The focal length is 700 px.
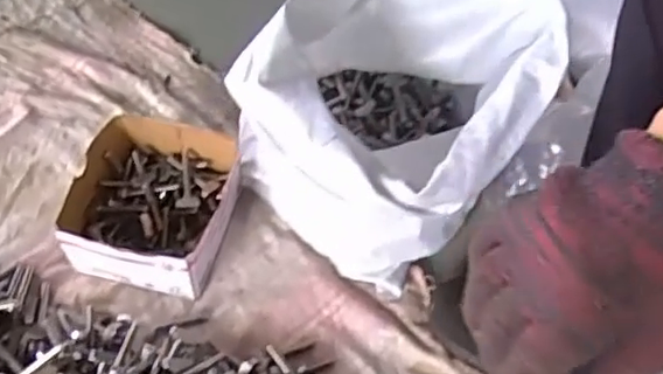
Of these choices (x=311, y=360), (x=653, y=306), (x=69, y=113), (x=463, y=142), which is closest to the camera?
(x=653, y=306)

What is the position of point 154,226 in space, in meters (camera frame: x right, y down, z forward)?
(-0.174, 0.039, 0.690)

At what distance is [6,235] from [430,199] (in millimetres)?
450

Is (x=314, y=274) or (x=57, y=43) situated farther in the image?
(x=57, y=43)

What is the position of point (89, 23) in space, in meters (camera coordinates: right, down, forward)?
(-0.305, -0.205, 0.883)

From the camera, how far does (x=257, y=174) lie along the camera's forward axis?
70.0 centimetres

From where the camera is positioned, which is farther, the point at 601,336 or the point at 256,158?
the point at 256,158

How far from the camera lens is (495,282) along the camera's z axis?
0.341 m

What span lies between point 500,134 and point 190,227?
328 mm

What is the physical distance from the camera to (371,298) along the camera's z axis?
69.3 centimetres

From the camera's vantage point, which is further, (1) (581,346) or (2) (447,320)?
(2) (447,320)

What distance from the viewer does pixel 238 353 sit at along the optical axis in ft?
2.165

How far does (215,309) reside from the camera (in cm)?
67.9

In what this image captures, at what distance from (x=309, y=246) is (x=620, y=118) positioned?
1.092 ft

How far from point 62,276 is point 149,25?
34.9 cm

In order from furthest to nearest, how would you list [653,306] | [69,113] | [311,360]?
[69,113]
[311,360]
[653,306]

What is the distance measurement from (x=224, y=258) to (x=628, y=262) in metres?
0.479

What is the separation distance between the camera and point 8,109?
806 mm

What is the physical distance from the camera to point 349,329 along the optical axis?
67.5 centimetres

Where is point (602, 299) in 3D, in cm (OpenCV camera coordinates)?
(11.2, 4.6, 28.9)

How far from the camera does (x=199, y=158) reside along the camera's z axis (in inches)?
28.79

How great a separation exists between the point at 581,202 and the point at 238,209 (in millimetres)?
479

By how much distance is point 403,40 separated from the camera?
671 mm
